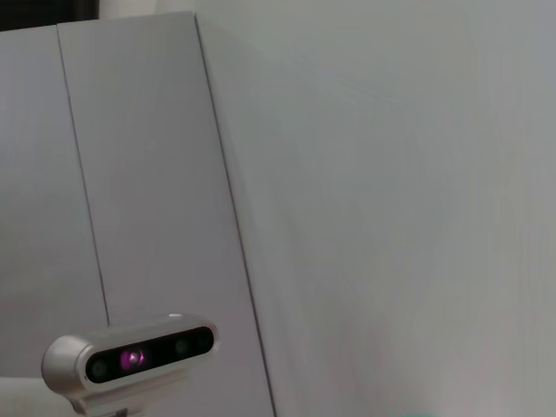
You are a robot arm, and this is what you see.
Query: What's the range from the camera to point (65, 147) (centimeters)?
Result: Around 86.0 centimeters
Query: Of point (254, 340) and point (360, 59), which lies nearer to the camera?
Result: Point (360, 59)
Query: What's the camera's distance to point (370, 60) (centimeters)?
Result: Around 50.2 centimeters
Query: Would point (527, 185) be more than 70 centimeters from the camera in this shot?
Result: No
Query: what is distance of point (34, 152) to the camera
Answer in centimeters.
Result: Around 84.6 centimeters
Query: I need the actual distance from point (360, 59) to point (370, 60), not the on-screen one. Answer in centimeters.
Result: Around 1.5 centimeters
